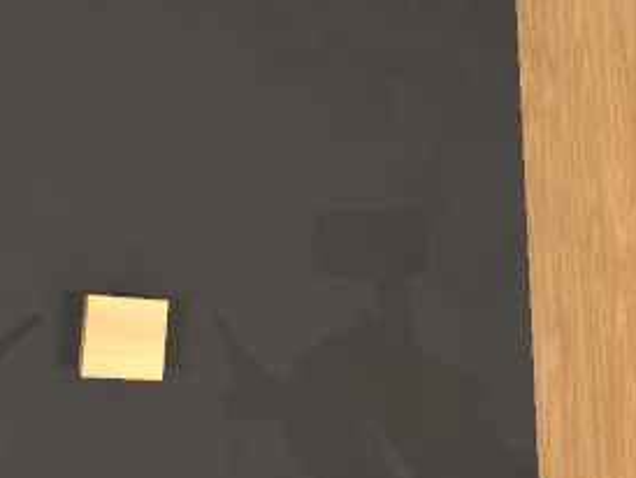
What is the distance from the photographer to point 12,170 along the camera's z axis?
0.990 feet

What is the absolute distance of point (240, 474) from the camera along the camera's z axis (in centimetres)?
34.1

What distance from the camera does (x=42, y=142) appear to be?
0.311 m

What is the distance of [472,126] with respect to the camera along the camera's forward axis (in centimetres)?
44.5

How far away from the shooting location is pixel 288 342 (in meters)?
0.364

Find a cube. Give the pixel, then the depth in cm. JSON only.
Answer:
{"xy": [124, 337], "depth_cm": 28.0}

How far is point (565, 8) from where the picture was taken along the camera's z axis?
2.389 feet

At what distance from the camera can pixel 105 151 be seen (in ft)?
1.072

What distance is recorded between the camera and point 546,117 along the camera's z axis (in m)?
0.743

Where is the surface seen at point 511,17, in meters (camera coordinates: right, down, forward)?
(0.135, -0.164, 0.472)
